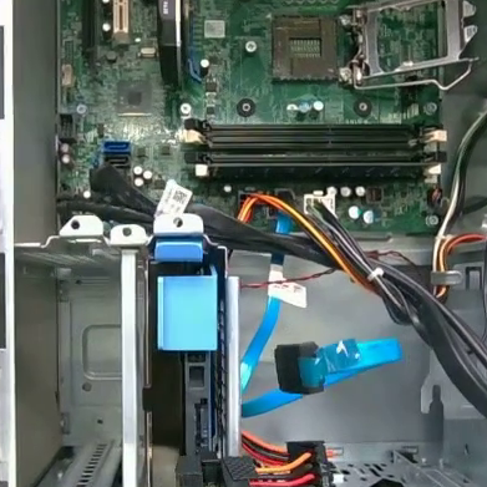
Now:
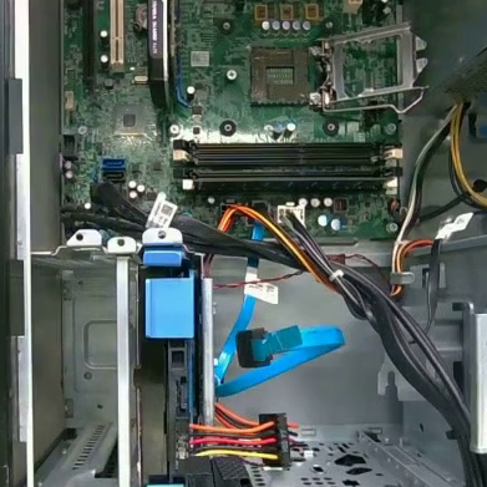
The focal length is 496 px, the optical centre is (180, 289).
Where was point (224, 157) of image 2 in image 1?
[243, 140]
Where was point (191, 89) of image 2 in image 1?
[205, 62]
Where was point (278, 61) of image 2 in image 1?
[303, 32]
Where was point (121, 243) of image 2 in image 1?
[127, 233]
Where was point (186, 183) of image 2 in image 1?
[199, 169]
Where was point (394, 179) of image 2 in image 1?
[436, 166]
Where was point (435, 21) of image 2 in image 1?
out of view
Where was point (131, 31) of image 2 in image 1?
out of view
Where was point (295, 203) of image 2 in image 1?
[324, 192]
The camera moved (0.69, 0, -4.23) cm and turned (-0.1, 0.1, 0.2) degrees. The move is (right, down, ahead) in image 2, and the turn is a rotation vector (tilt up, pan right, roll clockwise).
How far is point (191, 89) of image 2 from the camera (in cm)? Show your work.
Match in image 1: (205, 62)
Lens distortion: small
With the camera's turn undone = (205, 62) rotated by (0.1, -0.1, -0.2) degrees = (203, 61)
Shift in y = 61 - 89 = -28 px
Pixels from centre = 61 - 289 = -228 px
Depth = (focal length * move down - pixels from centre * move ahead) / shift = (496 * 0 - (-228) * (-4.23)) / (-28) = (0 - 964.44) / (-28) = -964.44 / (-28) = 34.4 cm
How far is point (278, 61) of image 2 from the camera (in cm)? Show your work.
Match in image 1: (303, 32)
Lens distortion: small
With the camera's turn undone = (303, 32) rotated by (0.1, -0.1, -0.2) degrees = (301, 31)
Shift in y = 31 - 61 = -30 px
Pixels from centre = 31 - 289 = -258 px
Depth = (focal length * move down - pixels from centre * move ahead) / shift = (496 * 0 - (-258) * (-4.23)) / (-30) = (0 - 1091.34) / (-30) = -1091.34 / (-30) = 36.4 cm
